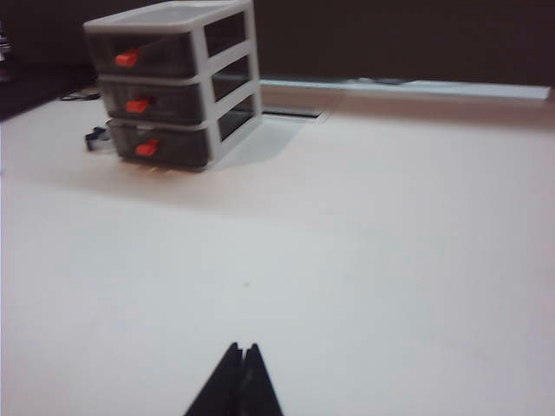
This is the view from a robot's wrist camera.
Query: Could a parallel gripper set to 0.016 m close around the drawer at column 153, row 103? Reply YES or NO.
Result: NO
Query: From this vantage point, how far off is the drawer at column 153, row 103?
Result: I'd say 0.427 m.
